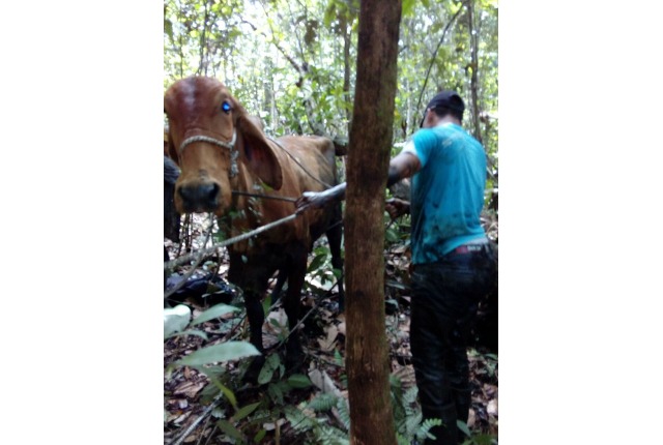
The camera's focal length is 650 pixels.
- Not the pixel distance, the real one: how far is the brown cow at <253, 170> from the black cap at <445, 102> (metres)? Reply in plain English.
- roughly 1.06 m
